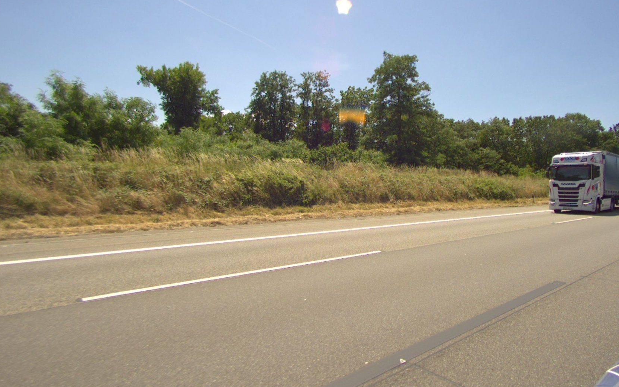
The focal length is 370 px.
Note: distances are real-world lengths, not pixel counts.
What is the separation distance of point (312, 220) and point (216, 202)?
4314 mm

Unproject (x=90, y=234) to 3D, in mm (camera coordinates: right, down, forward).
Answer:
(-6720, 1208, 11606)

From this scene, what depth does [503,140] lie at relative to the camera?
228 feet

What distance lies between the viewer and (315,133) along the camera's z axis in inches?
2586

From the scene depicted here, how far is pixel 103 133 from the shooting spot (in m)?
23.8

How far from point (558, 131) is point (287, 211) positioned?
70.1 meters

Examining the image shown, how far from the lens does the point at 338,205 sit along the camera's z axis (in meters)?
20.2

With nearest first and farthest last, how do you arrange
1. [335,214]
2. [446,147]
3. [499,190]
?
[335,214]
[499,190]
[446,147]

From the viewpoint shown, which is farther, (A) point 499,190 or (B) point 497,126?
(B) point 497,126

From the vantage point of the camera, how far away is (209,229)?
13398mm

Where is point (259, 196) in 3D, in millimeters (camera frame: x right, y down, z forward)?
(-2383, 139, 17724)

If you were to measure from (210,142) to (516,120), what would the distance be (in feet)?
188

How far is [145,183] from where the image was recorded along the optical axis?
1569 centimetres

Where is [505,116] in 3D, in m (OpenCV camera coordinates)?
(39.82, -15.06, 73.22)

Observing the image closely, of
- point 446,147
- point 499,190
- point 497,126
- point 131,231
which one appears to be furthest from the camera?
point 497,126

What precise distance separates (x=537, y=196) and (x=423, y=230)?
95.3 ft

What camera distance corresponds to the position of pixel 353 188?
2206cm

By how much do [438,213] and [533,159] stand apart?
190 ft

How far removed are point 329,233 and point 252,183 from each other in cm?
698

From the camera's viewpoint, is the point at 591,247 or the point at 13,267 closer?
the point at 13,267

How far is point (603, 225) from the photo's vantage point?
14.0 meters

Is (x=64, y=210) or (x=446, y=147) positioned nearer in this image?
(x=64, y=210)

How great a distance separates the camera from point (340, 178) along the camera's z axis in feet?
73.0
